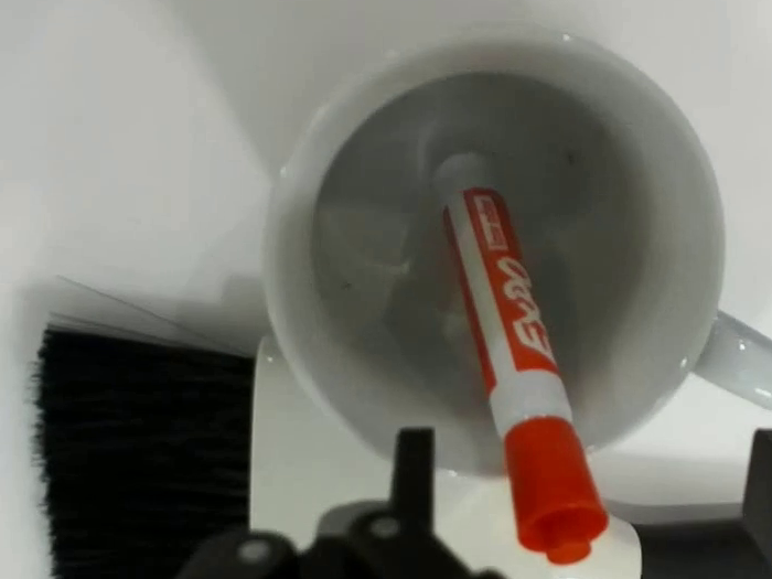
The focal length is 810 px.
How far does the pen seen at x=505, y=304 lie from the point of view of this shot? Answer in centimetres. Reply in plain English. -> The depth is 19.3 centimetres.
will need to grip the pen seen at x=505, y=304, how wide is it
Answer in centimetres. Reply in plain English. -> It's about 1.7 centimetres across.
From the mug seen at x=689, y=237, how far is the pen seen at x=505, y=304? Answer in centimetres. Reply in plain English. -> Straight line: 4.4 centimetres.
